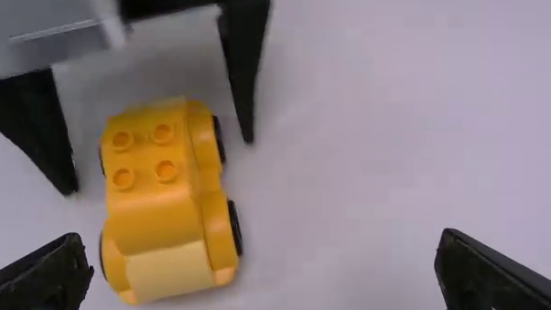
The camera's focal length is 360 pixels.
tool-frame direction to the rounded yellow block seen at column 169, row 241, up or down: down
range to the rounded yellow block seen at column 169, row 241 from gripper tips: 6.3 cm
